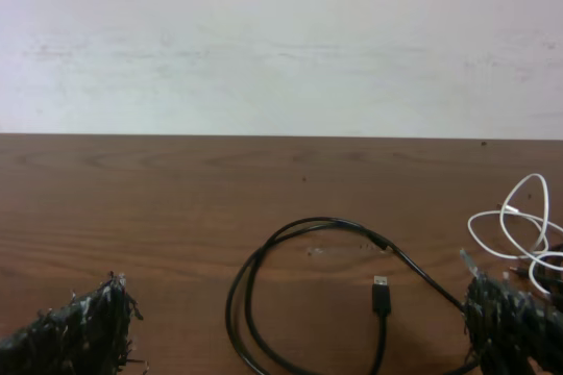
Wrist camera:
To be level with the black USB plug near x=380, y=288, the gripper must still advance 17 centimetres.
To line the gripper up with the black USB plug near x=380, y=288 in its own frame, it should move 8 centimetres to the right and 14 centimetres down.
